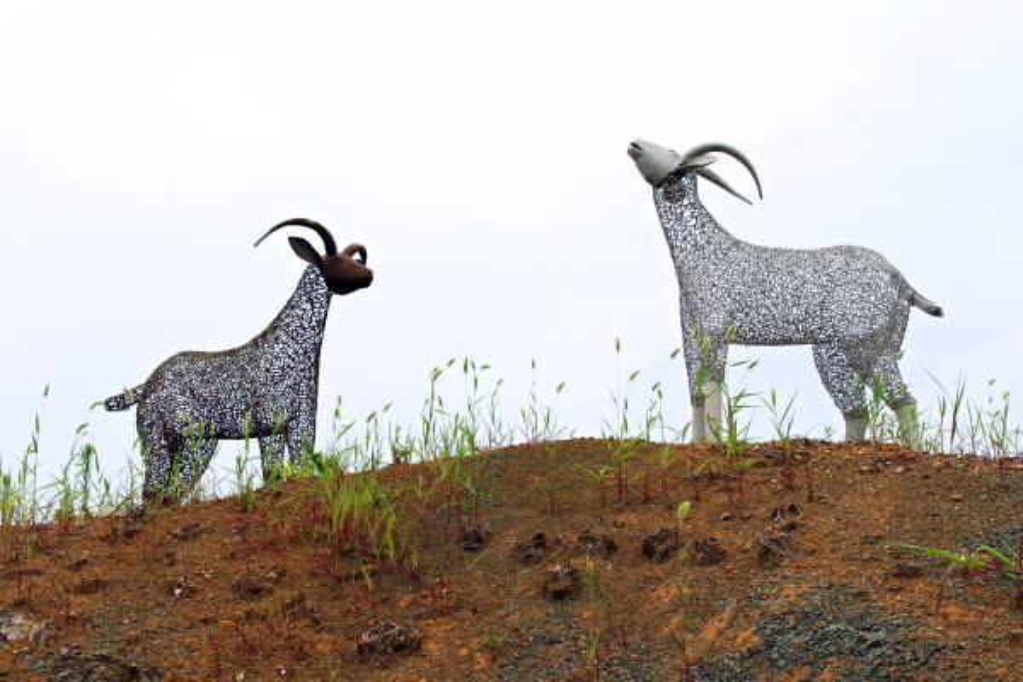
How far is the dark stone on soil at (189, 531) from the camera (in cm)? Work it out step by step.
Edges: (173, 538), (202, 523)
Physical span ≈ 16.8 cm
Span in the image = √((202 - 173)² + (538 - 523)²) = 33 px
Focal length ≈ 1750 px
Depth = focal length · physical span / span in the image = 1750 · 16.8 / 33 = 890.9 cm
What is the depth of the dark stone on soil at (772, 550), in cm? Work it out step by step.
Edges: (757, 550), (790, 550)
Physical span ≈ 13.3 cm
Span in the image = 790 - 757 = 33 px
Depth = focal length · physical span / span in the image = 1750 · 13.3 / 33 = 705.3 cm
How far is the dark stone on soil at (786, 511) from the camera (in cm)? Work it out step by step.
Edges: (770, 514), (801, 509)
Physical span ≈ 14.4 cm
Span in the image = √((801 - 770)² + (514 - 509)²) = 31 px
Depth = focal length · physical span / span in the image = 1750 · 14.4 / 31 = 812.9 cm
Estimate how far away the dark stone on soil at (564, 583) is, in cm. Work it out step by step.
Edges: (542, 587), (581, 587)
Physical span ≈ 16.4 cm
Span in the image = 581 - 542 = 39 px
Depth = focal length · physical span / span in the image = 1750 · 16.4 / 39 = 735.9 cm
